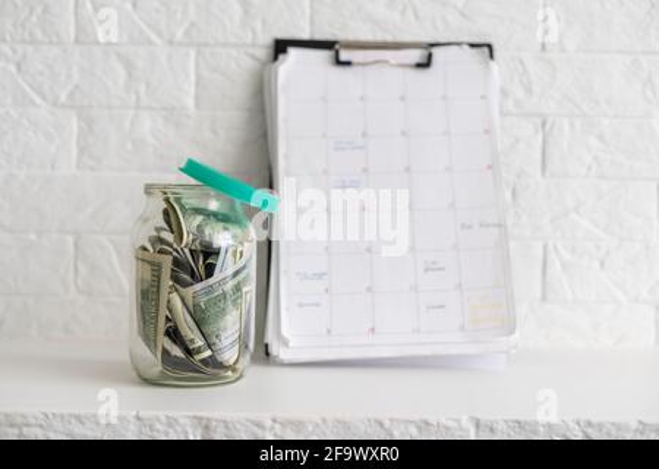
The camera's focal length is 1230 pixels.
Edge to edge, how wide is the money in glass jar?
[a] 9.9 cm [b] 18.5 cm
[a]

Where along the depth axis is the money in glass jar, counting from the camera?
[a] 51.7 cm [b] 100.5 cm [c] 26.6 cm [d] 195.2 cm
[b]

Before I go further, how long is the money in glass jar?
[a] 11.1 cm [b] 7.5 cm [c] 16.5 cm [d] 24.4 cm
[c]

